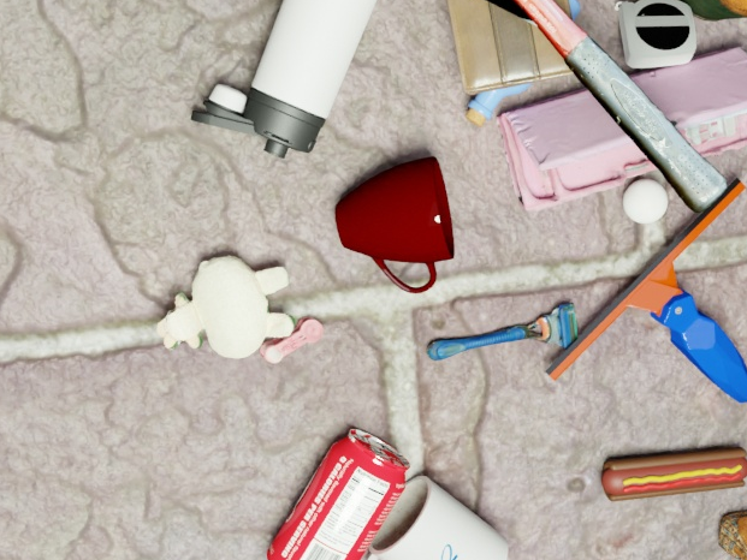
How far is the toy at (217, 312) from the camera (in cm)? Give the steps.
Edges: (156, 325), (294, 325)
Physical span across the line of sight ≈ 11.4 cm
Span in pixels = 294 - 156 = 138 px
Focal length ≈ 1100 px
Distance = focal length * physical span / span in pixels = 1100 * 11.4 / 138 = 90.9 cm
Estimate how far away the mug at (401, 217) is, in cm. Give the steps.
Edges: (415, 159), (415, 293)
Physical span across the line of sight ≈ 11.3 cm
Span in pixels = 293 - 159 = 134 px
Distance = focal length * physical span / span in pixels = 1100 * 11.3 / 134 = 92.8 cm
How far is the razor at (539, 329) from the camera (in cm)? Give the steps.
Edges: (432, 360), (577, 318)
Physical span across the line of sight ≈ 13.7 cm
Span in pixels = sqrt((577 - 432)^2 + (360 - 318)^2) = 151 px
Distance = focal length * physical span / span in pixels = 1100 * 13.7 / 151 = 99.8 cm
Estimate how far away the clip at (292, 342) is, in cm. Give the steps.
Edges: (262, 356), (321, 323)
Physical span across the line of sight ≈ 5.8 cm
Span in pixels = sqrt((321 - 262)^2 + (356 - 323)^2) = 68 px
Distance = focal length * physical span / span in pixels = 1100 * 5.8 / 68 = 93.8 cm
